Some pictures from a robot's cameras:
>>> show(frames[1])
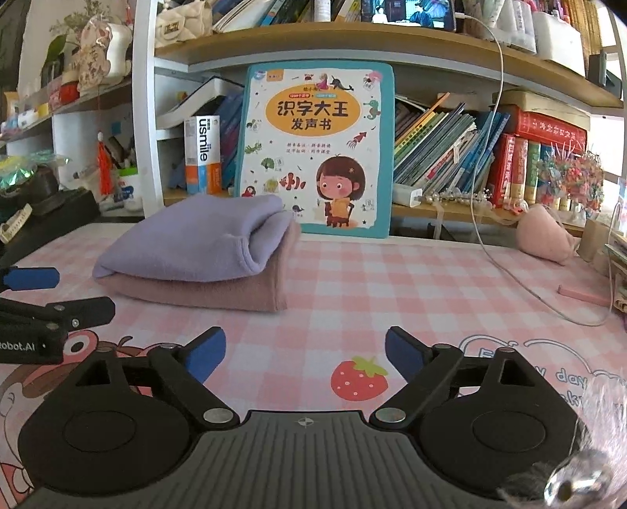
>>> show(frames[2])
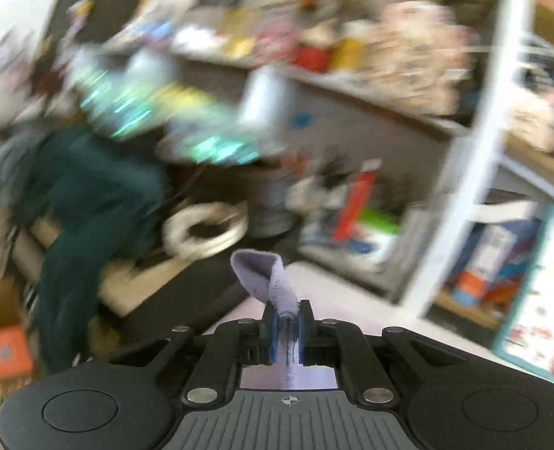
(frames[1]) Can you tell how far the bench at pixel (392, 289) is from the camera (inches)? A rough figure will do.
11 in.
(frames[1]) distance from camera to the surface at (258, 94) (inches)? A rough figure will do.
16 in.
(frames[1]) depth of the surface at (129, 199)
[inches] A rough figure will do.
22 in.
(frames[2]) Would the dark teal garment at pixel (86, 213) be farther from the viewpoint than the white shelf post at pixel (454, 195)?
No.
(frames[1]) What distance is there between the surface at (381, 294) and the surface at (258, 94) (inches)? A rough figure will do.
14 in.
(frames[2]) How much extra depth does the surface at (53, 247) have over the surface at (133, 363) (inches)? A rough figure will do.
6 in.
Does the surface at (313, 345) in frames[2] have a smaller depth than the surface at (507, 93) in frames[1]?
Yes.
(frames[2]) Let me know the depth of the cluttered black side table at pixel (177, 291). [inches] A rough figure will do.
11 in.
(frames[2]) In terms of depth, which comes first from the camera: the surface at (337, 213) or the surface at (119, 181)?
The surface at (119, 181).
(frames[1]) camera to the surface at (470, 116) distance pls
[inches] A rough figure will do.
16 in.
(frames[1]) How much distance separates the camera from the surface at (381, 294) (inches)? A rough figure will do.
11 in.
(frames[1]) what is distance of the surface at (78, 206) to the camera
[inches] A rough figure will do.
20 in.
